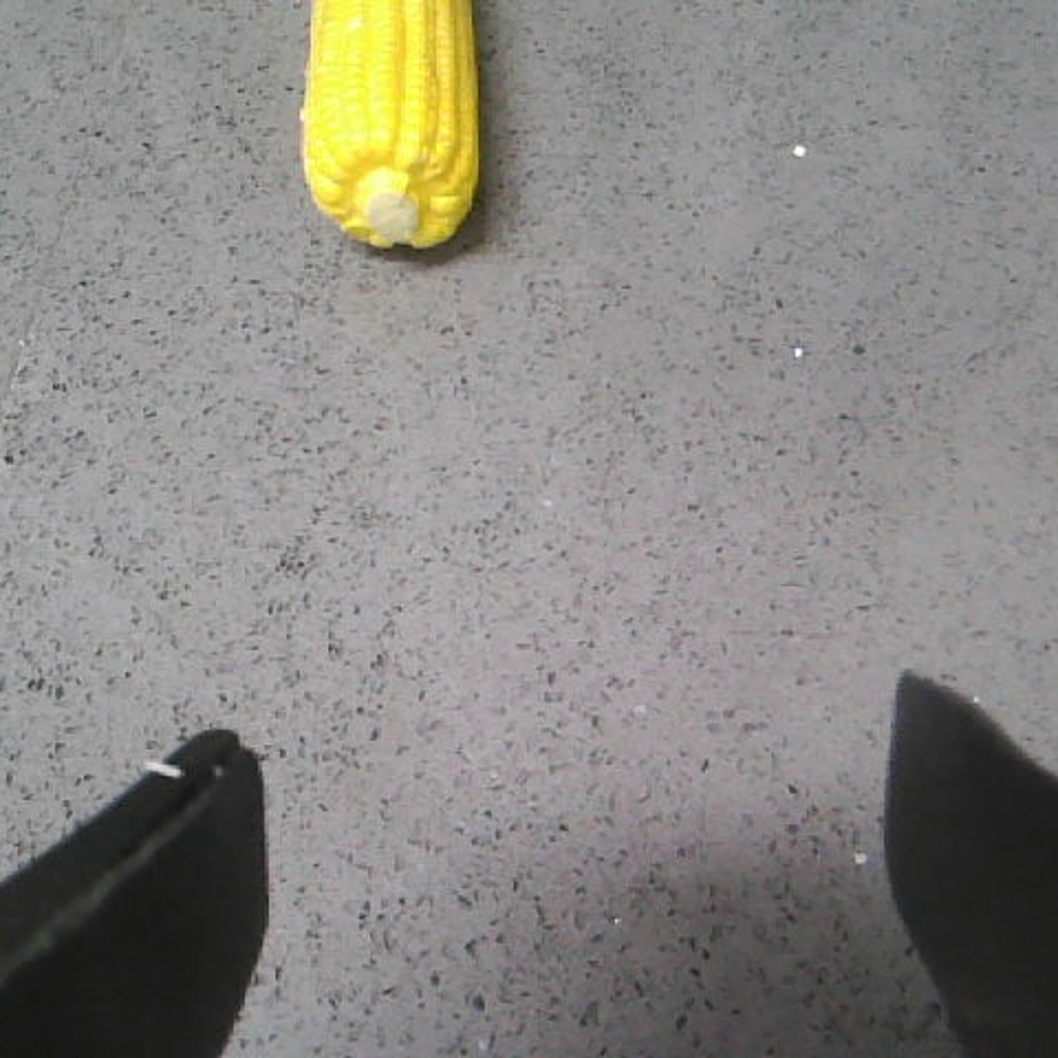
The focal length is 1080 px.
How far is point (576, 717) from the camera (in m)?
0.256
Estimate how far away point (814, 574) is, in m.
0.276
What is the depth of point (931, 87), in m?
0.372
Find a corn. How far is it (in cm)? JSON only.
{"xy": [389, 93], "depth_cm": 29.7}
